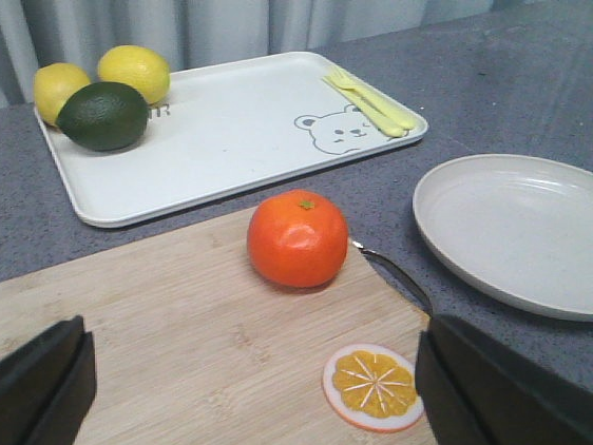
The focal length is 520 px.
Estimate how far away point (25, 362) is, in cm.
8.3
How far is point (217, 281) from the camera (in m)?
0.370
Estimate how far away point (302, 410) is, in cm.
29.1
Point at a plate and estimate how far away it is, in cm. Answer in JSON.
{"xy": [504, 218], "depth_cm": 44.8}
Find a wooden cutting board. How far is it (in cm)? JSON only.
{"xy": [211, 413], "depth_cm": 28.8}
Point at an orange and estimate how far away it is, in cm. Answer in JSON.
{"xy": [299, 232], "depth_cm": 33.5}
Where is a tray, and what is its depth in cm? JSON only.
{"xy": [242, 126], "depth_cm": 57.7}
